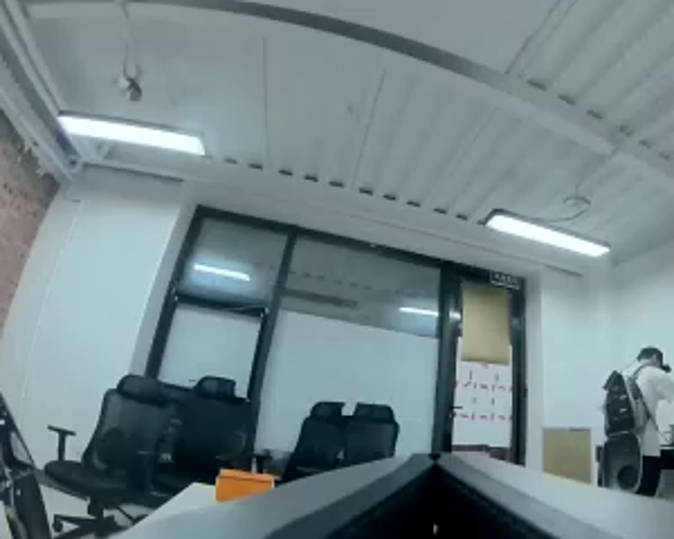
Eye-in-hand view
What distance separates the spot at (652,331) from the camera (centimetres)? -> 219.8 cm
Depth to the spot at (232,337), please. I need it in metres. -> 2.920 m
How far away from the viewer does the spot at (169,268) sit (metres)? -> 2.939 m
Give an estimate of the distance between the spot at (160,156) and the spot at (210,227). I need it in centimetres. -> 79.6 cm
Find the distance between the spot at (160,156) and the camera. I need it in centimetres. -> 303.2 cm
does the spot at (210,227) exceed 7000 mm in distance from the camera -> Nope
